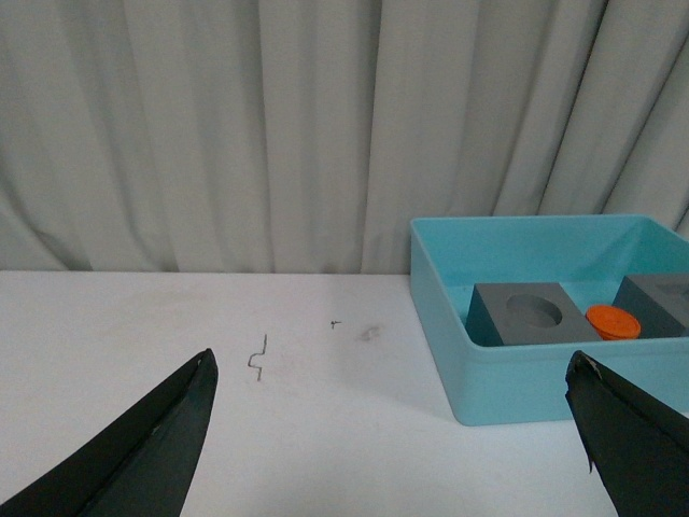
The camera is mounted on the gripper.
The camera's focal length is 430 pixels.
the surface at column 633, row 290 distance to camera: 17.7 in
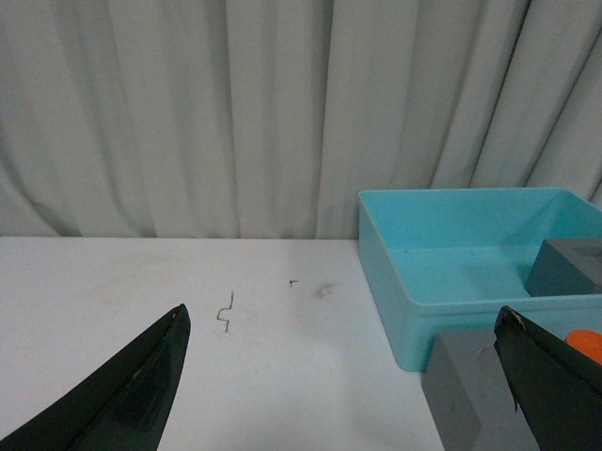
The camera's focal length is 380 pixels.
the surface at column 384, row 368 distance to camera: 15.6 in
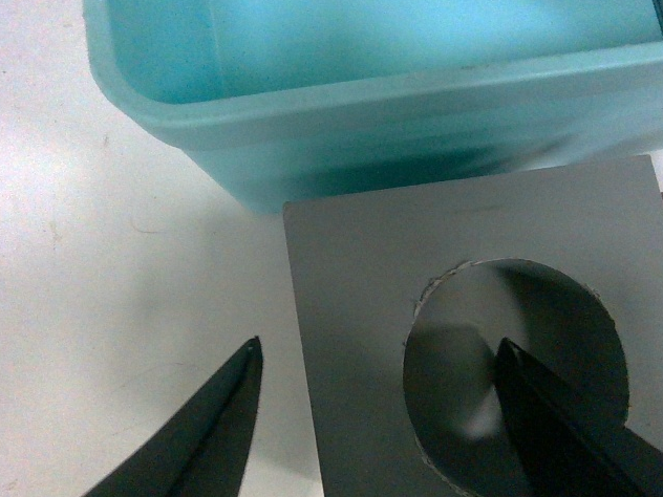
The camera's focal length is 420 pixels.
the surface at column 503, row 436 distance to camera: 3.6 in
